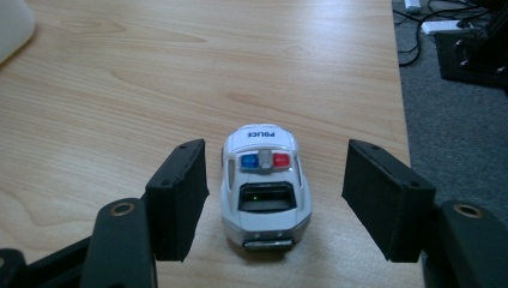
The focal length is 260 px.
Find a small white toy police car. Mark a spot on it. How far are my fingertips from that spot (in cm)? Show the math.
Where the fingertips would meet: pixel (274, 158), depth ≈ 11.2 cm
Small white toy police car: pixel (265, 192), depth ≈ 10.9 cm
Ahead = object depth - fingertip depth = 10.9 - 11.2 = -0.3 cm
Right of the fingertips ≈ -0.4 cm
Down from the fingertips ≈ 1.4 cm
Distance = sqrt(ahead^2 + right^2 + down^2) = sqrt((-0.3)^2 + (-0.4)^2 + 1.4^2) = 1.5 cm
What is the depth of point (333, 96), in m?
0.178
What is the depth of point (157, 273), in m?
0.119
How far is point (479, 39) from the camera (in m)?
1.093
